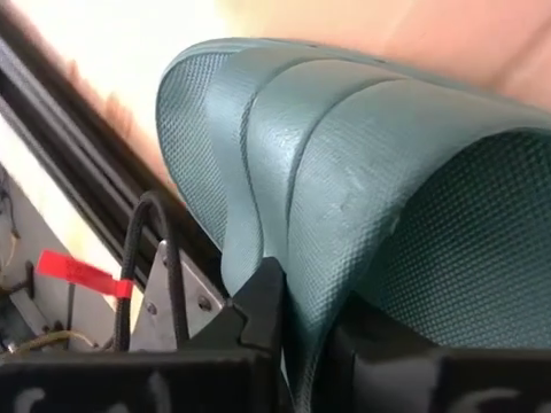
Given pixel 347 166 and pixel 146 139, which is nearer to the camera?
pixel 347 166

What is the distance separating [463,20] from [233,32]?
0.285 ft

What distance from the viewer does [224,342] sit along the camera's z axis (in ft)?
0.195

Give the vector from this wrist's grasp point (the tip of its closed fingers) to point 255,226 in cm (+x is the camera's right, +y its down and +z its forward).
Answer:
(-1.0, -1.4, 1.1)

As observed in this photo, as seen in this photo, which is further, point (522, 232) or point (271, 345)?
point (522, 232)

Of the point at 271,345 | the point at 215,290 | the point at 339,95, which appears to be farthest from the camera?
the point at 215,290

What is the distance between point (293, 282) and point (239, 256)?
44mm

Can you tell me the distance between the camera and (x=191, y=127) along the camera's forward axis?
14.3 centimetres

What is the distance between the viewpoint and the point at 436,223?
104mm

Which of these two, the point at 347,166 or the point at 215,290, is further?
the point at 215,290

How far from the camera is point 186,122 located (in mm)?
144

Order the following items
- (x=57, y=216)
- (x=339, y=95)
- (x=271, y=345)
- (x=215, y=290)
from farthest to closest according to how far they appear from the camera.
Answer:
(x=57, y=216) → (x=215, y=290) → (x=339, y=95) → (x=271, y=345)

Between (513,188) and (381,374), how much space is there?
6.9 cm

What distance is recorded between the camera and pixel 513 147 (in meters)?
0.089

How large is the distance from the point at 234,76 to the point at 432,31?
0.061m

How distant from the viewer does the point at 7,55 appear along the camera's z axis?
0.247 meters

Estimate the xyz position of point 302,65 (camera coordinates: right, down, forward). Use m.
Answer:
(0.007, -0.040, 0.106)

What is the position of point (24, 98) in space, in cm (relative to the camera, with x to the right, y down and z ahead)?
(-18.7, -8.1, 26.5)

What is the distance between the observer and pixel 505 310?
0.110 m

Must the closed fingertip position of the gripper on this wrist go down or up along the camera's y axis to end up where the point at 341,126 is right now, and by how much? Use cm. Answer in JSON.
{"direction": "up", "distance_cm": 3.8}

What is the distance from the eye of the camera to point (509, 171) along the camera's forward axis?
92 millimetres

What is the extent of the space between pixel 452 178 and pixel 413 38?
0.050m

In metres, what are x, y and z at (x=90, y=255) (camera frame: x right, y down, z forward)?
(-0.163, 0.043, 0.316)

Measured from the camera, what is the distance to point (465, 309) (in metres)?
0.112

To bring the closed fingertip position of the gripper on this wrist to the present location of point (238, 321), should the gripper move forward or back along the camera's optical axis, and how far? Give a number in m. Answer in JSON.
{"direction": "back", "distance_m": 0.043}

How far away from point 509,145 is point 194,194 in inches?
4.31

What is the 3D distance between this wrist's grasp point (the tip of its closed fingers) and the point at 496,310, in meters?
0.061
